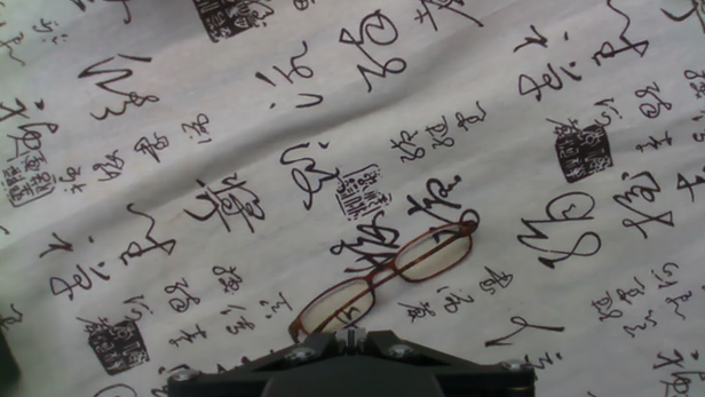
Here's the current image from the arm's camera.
d(the spot at pixel (223, 101), the printed cloth at (220, 132)) ... 1.9 centimeters.
the printed cloth at (220, 132) observed depth ... 31.2 centimeters.
the spot at pixel (223, 101) z-depth ... 31.1 centimeters.
the spot at pixel (544, 149) z-depth ... 31.2 centimeters.
straight-line distance the spot at pixel (24, 359) to the spot at pixel (612, 314) ... 37.2 centimeters.
lens-to-spot at pixel (612, 314) distance ... 32.6 centimeters.
the spot at pixel (16, 283) depth ... 32.4 centimeters.
